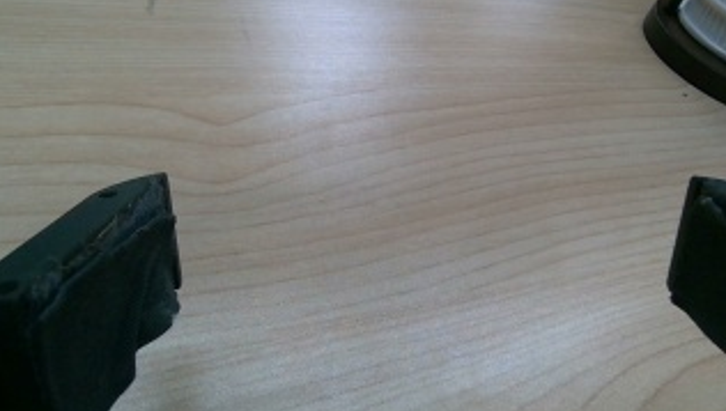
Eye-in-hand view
1. At what distance from the camera does point (672, 329) appear?
14 cm
2. Report the depth value at point (720, 320).
8 cm
3. Point (336, 161) is how far from the camera?
16 cm
4. When you look at this photo, can you tell me which of the two, point (508, 136) or point (476, 338), is positioned farther away from the camera that took it?
point (508, 136)
5. please estimate depth for point (623, 375)
13 cm
6. depth from camera for point (67, 19)
18 cm
7. How far is it from point (720, 320) over to point (476, 338)?
6 cm
8. How much distance lies between point (623, 375) and point (336, 161), point to point?
10 cm
